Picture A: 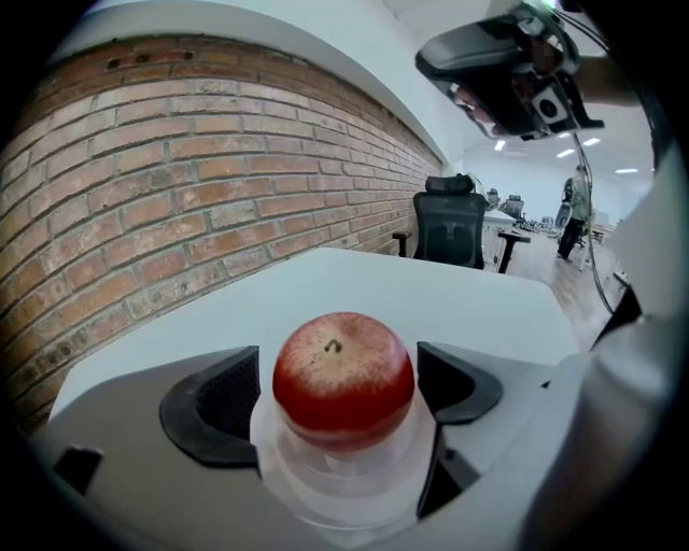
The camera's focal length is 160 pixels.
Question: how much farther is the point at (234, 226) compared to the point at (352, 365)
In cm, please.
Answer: Roughly 26.4 cm.

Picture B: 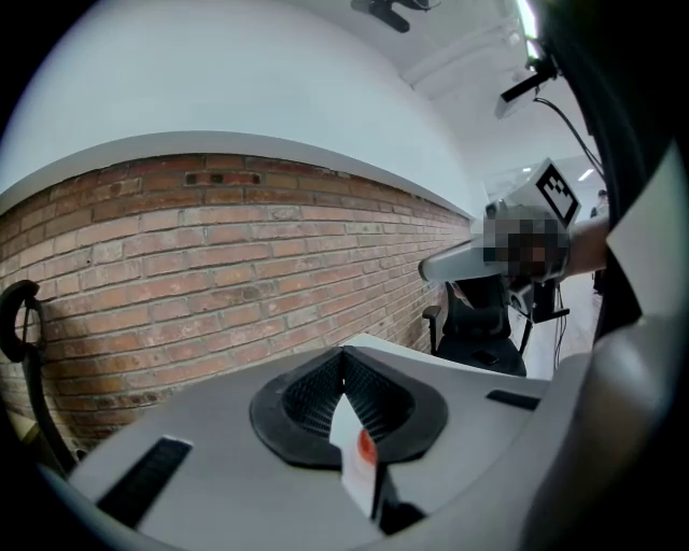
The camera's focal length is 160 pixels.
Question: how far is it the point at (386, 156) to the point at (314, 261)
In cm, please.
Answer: Roughly 54.8 cm.

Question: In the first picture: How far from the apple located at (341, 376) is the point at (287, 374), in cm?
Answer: Roughly 2.7 cm.

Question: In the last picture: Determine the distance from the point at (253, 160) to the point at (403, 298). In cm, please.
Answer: Roughly 90.7 cm.

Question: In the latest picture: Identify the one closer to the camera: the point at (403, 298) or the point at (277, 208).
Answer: The point at (277, 208).

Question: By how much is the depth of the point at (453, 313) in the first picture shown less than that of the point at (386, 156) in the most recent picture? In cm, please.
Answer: 41.6 cm.

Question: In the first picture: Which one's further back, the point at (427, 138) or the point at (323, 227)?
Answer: The point at (427, 138).

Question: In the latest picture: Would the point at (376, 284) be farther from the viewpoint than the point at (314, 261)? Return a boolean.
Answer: True

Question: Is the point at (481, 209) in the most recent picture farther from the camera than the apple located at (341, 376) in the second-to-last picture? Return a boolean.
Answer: True

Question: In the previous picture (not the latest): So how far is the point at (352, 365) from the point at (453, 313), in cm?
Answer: Roughly 18.0 cm.

